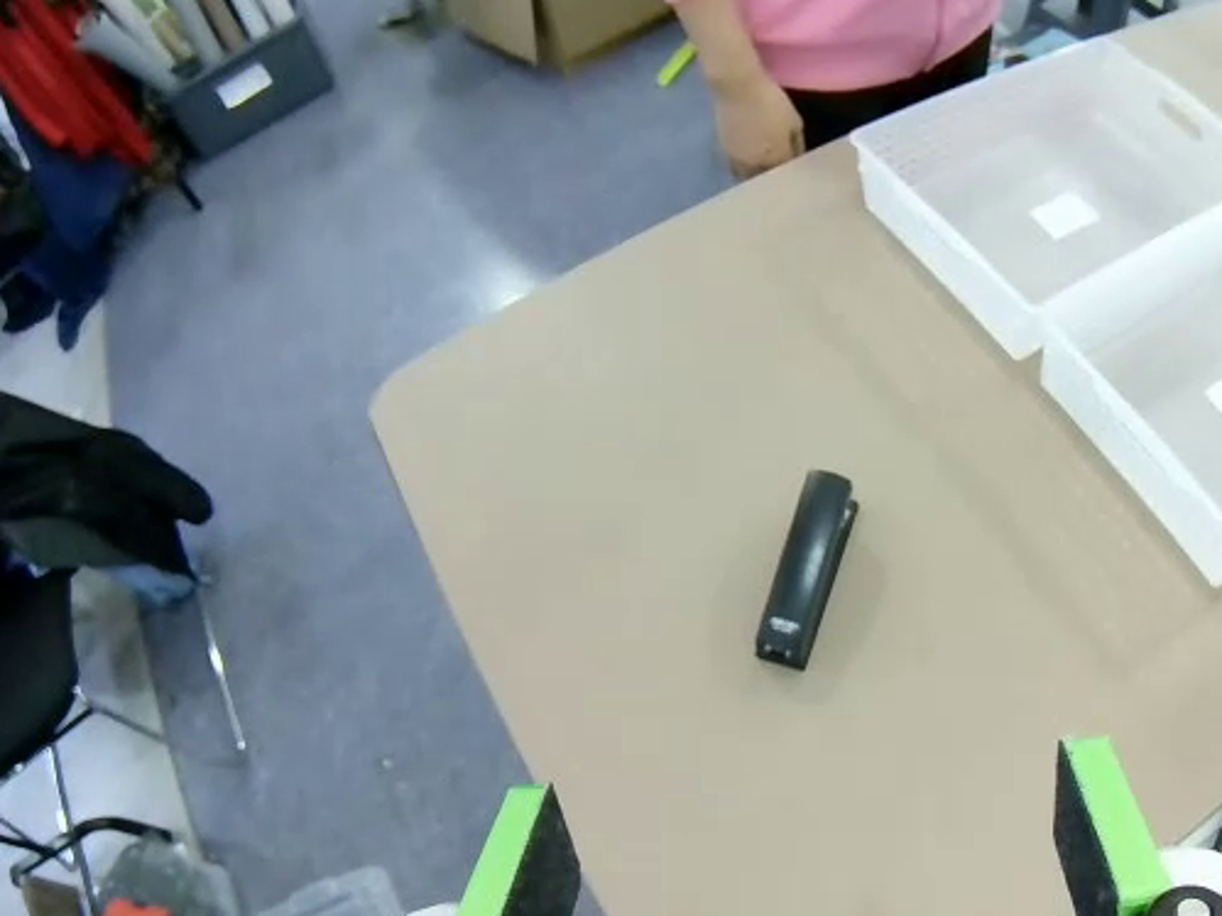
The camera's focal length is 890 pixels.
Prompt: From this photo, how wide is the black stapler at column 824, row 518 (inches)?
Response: 1.4 in

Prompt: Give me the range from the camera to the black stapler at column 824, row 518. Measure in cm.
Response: 53.4 cm

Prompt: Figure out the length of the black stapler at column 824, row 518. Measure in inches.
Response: 4.6 in

